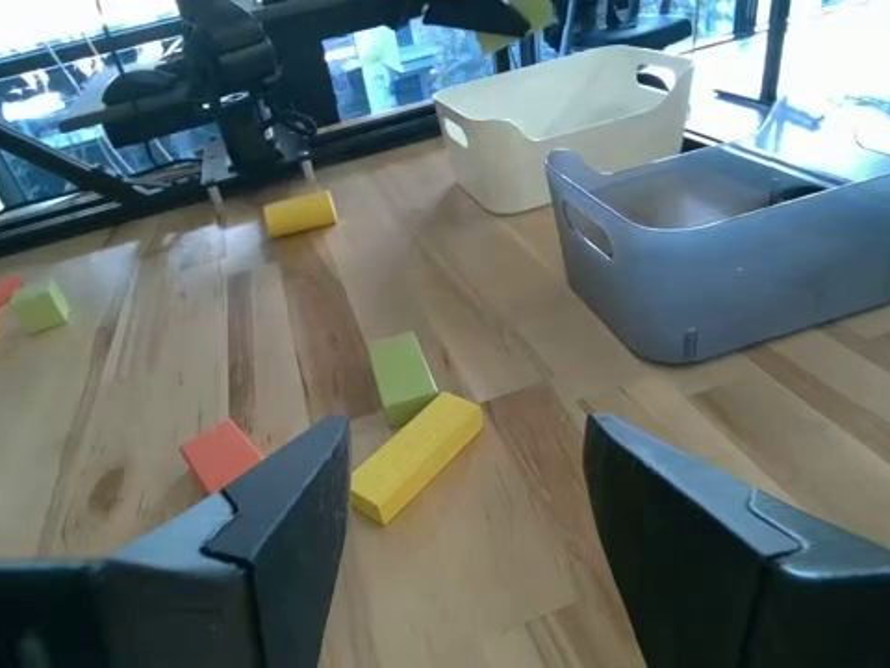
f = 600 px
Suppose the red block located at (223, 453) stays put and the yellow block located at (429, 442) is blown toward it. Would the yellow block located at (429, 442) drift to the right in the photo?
no
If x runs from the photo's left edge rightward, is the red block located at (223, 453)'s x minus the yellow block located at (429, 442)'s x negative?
yes
